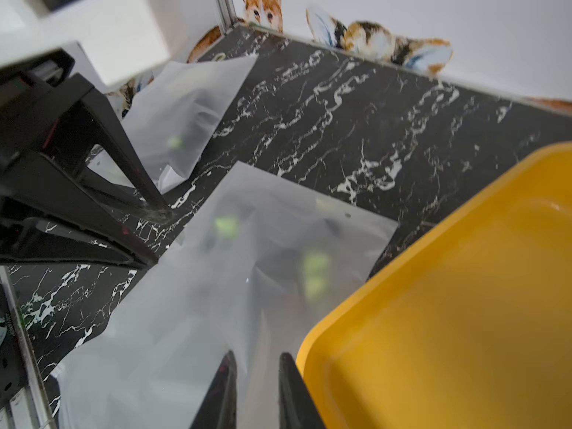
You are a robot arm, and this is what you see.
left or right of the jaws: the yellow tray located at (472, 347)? Right
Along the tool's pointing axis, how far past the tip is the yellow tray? 100 millimeters
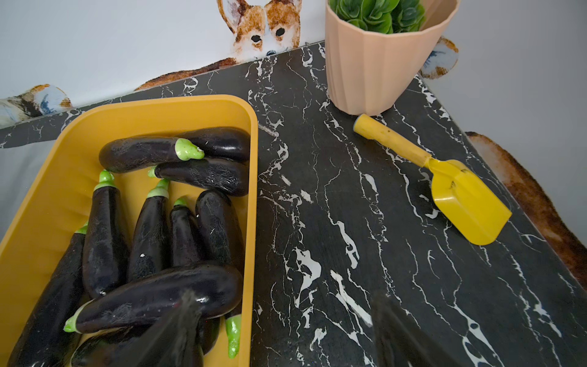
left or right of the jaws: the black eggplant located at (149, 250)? Left
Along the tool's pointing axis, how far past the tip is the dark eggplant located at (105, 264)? 95 millimeters
